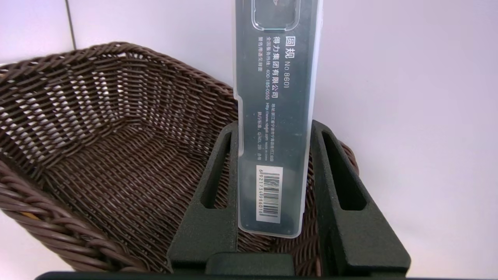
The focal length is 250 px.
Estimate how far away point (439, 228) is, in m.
0.216
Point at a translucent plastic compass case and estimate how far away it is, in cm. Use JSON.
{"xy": [277, 23], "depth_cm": 12.0}
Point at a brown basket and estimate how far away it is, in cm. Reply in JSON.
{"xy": [114, 115], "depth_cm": 30.2}
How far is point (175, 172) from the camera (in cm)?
28.4
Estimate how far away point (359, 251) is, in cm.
8.5
